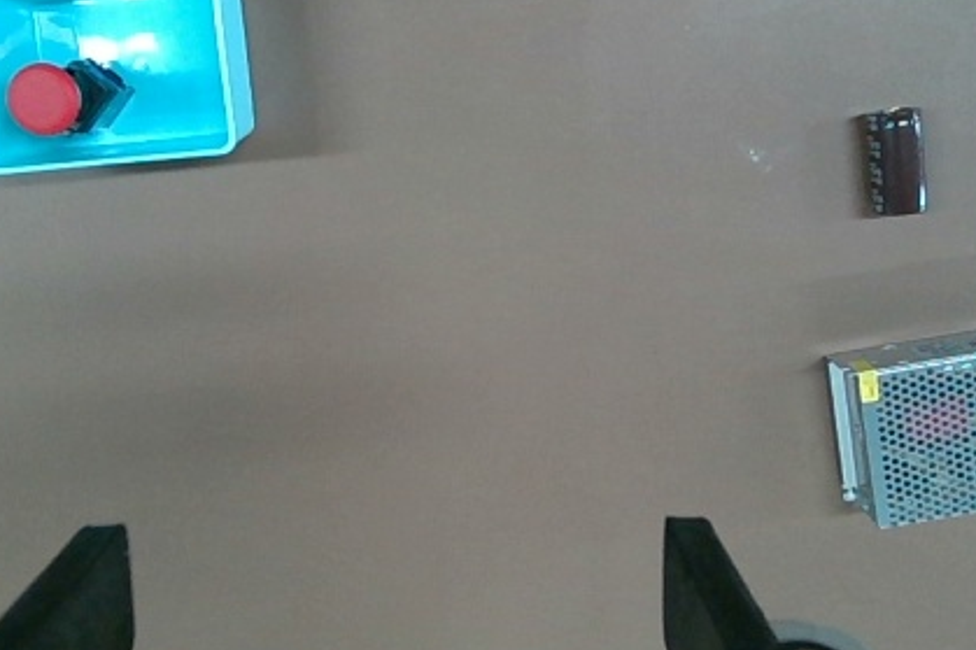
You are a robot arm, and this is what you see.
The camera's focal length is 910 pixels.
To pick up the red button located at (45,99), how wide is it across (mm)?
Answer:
38
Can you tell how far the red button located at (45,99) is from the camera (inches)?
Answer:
18.8
